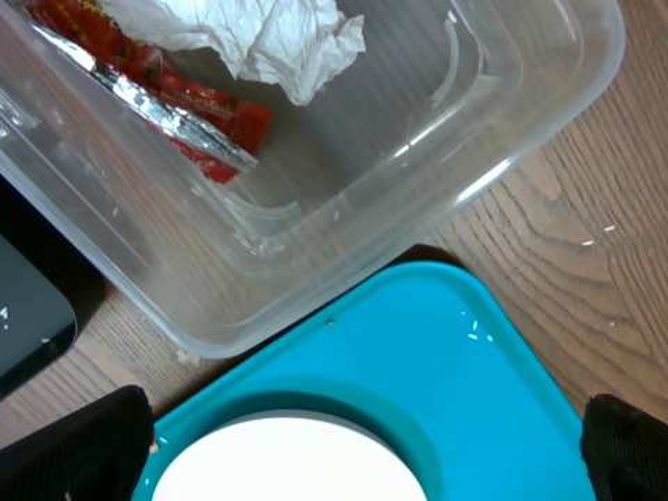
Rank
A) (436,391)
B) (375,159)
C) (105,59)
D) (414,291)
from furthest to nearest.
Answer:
1. (436,391)
2. (414,291)
3. (375,159)
4. (105,59)

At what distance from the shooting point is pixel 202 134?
210 mm

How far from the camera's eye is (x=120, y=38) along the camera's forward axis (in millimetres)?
215

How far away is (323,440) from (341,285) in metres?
0.16

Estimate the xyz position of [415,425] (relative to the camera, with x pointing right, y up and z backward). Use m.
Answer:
(0.055, -0.117, -0.298)

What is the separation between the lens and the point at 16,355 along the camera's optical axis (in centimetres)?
29.5

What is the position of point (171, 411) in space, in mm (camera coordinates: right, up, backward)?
(-102, -101, -292)

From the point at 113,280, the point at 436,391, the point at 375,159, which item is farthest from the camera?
the point at 436,391

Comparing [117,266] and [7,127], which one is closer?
[117,266]

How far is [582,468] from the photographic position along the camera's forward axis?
304 mm

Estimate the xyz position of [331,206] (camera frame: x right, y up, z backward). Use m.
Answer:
(-0.001, 0.025, -0.258)

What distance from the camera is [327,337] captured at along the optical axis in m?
0.28

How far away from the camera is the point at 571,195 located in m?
0.25

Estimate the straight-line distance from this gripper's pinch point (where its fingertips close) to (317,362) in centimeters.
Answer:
19.6

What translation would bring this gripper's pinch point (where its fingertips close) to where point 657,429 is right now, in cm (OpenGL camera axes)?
(4.8, 0.4, 2.4)

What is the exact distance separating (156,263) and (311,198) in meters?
0.10

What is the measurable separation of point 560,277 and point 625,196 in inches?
2.34

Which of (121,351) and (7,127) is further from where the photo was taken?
(121,351)

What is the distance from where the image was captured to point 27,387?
1.003ft

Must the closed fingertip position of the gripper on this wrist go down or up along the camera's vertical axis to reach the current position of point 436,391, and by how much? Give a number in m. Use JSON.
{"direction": "down", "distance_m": 0.058}

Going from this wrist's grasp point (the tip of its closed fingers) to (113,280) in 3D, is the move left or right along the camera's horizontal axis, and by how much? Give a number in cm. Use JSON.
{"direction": "left", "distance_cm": 8.2}

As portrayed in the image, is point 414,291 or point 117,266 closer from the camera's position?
point 117,266

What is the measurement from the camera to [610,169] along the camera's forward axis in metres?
0.24

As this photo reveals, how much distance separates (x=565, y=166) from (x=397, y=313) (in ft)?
0.42

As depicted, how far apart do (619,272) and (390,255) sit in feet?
0.62

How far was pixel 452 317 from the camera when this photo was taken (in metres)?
0.27

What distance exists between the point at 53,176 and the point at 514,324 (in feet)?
0.92
